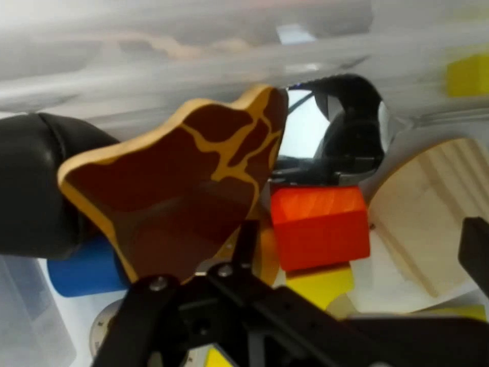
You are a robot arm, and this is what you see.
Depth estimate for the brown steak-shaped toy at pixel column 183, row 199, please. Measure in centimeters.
14.1 cm.
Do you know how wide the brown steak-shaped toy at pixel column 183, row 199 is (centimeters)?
7.6 cm.
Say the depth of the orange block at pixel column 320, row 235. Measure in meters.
0.166 m.
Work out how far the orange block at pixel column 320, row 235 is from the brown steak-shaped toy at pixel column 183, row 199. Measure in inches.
2.4 in.
